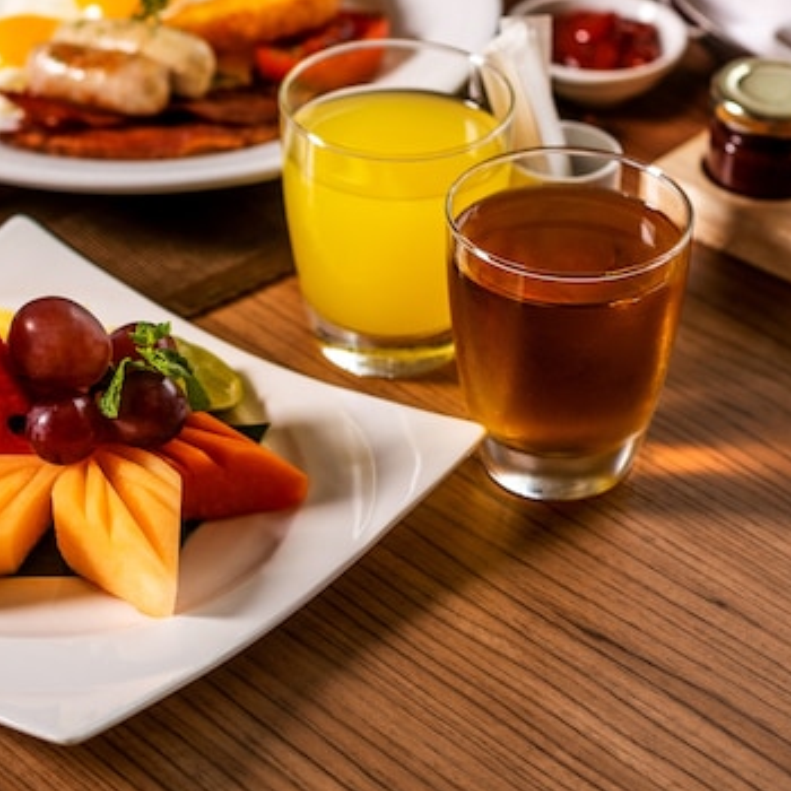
Query: the glass of tea at (563, 310), width
(1) 130 millimeters
(2) 65 millimeters
Result: (2)
Query: Please tell me how long the glass of tea at (563, 310) is.
(1) 37 millimeters
(2) 99 millimeters
(3) 61 millimeters
Result: (2)
Query: Depth of the glass of tea at (563, 310) from the viewer?
(1) 1097 millimeters
(2) 719 millimeters
(3) 309 millimeters
(4) 471 millimeters
Result: (2)
Query: checking depth order, the fruit plate at (50, 618) or the small white bowl at (609, 77) nearer the camera?
(1) the small white bowl
(2) the fruit plate
Result: (2)
